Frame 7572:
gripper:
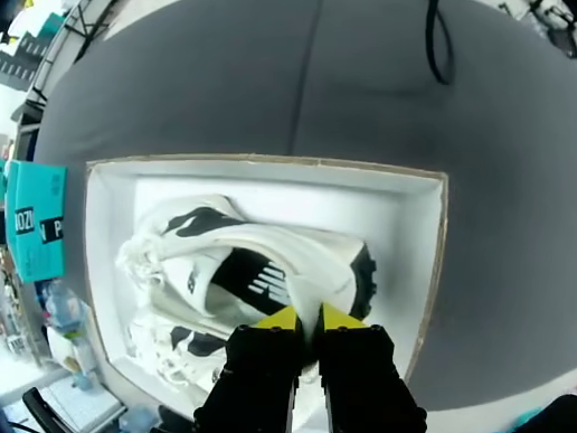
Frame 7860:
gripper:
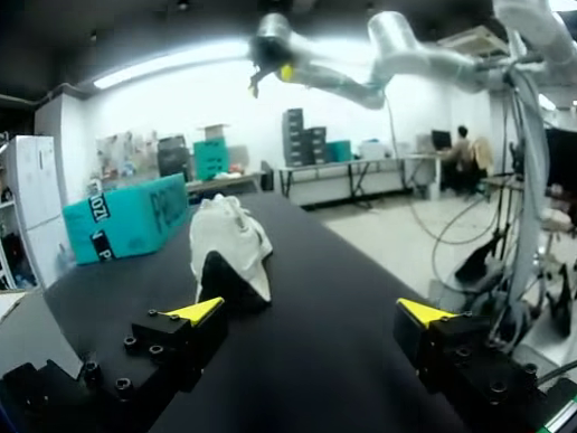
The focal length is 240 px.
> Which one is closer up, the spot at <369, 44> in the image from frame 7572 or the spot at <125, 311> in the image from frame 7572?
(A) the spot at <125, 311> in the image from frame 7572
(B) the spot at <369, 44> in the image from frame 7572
B
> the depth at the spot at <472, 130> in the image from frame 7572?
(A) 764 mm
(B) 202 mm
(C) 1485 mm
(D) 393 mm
B
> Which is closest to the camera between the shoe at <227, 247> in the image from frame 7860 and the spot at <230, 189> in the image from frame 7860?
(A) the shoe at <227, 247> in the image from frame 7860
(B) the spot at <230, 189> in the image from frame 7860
A
